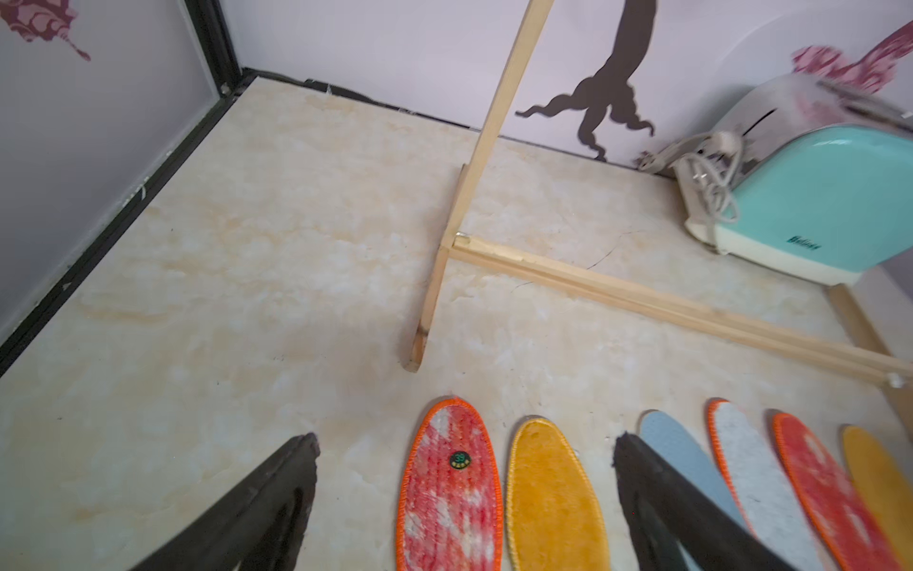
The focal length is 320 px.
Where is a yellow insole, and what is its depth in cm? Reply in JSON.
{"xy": [556, 528], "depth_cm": 24.6}
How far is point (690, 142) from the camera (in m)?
0.557
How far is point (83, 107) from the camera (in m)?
0.317
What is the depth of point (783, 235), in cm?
45.2
